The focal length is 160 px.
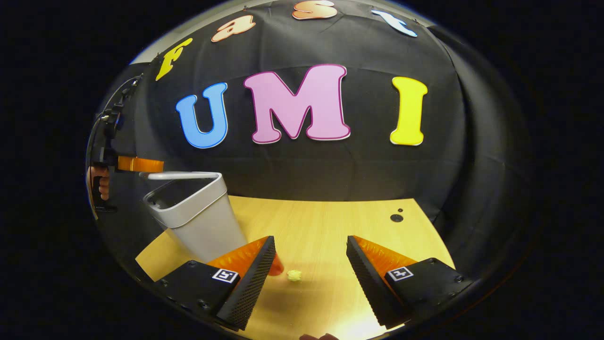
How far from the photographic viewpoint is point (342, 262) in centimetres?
39.5

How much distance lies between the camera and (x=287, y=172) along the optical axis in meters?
0.620

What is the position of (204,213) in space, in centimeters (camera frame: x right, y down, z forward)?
(-21.1, 9.7, 26.3)

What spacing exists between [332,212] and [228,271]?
58.4 cm

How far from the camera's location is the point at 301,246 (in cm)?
46.5

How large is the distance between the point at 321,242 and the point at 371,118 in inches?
20.49

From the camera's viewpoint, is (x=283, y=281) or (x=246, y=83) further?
(x=246, y=83)

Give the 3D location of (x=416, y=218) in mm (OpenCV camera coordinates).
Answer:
(519, 234, 519)

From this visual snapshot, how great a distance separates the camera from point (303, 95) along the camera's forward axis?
1.452 ft

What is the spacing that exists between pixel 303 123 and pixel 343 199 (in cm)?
40.6

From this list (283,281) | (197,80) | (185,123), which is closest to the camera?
(283,281)

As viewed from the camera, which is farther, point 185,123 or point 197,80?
point 185,123

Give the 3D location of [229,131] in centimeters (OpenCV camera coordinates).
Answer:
(-30.3, -19.4, 54.5)

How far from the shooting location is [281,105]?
47.0 centimetres

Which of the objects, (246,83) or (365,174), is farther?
(365,174)

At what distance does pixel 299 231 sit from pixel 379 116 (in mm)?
550

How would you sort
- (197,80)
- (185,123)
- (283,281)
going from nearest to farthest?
1. (283,281)
2. (197,80)
3. (185,123)

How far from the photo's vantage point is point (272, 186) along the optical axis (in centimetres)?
67.1

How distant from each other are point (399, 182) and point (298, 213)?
0.468 metres

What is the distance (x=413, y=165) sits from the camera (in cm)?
51.2

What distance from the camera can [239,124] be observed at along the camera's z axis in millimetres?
528

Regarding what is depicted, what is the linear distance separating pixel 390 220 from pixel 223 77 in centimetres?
96.8

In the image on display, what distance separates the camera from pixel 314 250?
44.7 cm
